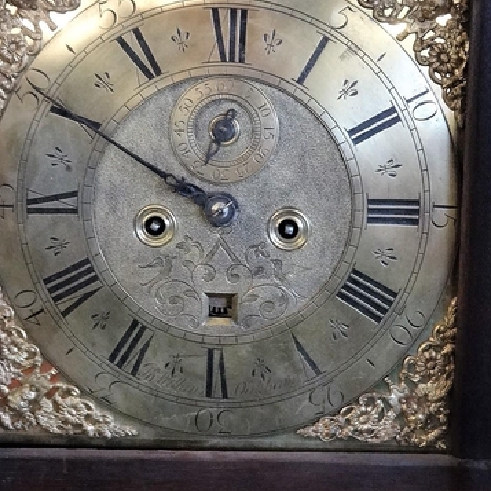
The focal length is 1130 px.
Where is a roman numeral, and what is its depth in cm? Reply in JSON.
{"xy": [366, 296], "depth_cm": 68.4}
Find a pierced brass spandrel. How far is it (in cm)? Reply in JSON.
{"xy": [420, 17], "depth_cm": 68.4}
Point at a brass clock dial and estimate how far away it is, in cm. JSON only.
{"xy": [231, 198], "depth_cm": 68.3}
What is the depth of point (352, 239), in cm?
68.4
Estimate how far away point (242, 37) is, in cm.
68.4
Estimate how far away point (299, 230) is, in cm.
68.4
